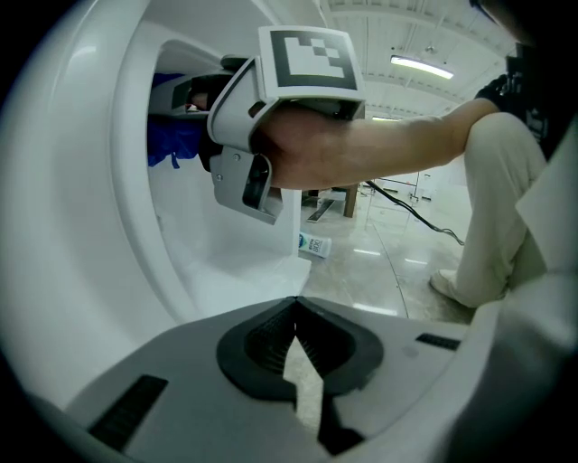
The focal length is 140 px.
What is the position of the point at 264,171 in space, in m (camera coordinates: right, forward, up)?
(-0.025, 0.120, 0.055)

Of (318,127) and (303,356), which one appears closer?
(318,127)

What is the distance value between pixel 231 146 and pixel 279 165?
0.04 meters

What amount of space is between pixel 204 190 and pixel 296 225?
0.22 metres

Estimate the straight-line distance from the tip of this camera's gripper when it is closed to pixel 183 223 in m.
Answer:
0.26

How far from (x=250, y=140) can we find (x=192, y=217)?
0.24 meters

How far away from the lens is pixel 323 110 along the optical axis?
0.313 feet

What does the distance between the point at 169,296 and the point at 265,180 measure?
12.6cm

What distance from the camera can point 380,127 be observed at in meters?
0.09

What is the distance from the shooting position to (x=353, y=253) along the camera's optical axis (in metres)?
0.47

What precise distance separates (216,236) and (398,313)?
0.46 meters

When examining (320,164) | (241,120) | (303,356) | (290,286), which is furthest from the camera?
(290,286)

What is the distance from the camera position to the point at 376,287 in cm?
31.3

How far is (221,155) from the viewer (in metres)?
0.11

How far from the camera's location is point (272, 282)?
263 millimetres

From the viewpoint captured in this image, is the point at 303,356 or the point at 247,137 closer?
the point at 247,137

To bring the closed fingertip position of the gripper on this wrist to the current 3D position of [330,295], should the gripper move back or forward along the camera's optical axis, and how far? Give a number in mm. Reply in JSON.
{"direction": "forward", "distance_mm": 189}

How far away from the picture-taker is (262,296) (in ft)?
0.75

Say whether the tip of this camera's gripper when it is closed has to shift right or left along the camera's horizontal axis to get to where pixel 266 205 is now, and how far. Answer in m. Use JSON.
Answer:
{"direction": "left", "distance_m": 0.032}

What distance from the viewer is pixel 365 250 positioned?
0.49 meters

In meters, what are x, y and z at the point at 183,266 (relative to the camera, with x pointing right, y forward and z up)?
(-0.226, 0.242, -0.076)

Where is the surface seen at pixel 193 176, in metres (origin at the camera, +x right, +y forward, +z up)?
(-0.193, 0.229, 0.107)

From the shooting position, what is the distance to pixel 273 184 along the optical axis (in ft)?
0.43

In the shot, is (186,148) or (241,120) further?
(186,148)

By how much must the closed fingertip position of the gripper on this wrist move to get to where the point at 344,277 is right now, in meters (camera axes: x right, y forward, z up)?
(0.143, 0.246, -0.077)

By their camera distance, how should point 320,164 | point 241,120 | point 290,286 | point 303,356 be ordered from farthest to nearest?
point 290,286 → point 303,356 → point 320,164 → point 241,120

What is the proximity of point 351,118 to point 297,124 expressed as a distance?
0.05m
